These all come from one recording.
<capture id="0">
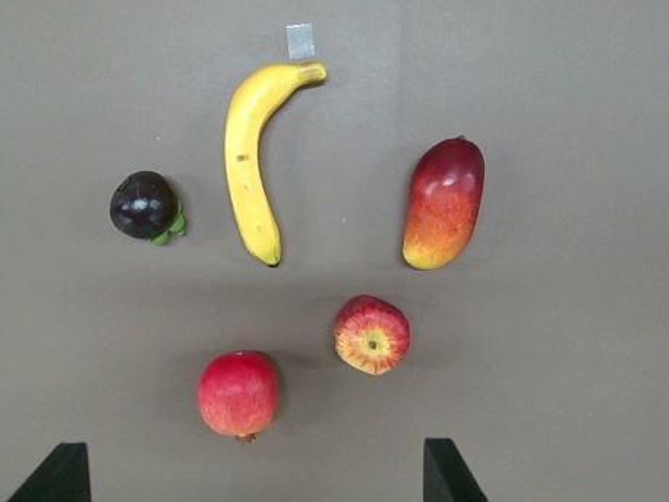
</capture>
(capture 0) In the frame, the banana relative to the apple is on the left.
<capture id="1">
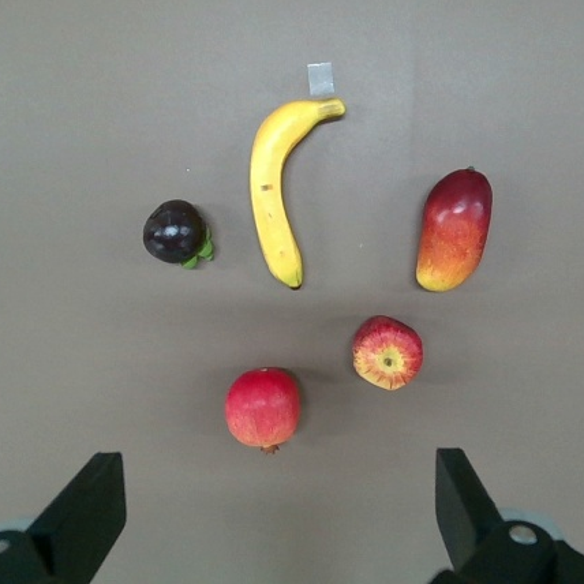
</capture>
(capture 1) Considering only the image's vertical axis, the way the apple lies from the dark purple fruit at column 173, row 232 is down.
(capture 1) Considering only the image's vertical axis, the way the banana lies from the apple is up.
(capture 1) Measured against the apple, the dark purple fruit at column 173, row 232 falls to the left in the image.
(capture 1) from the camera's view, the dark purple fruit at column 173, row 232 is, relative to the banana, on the left.
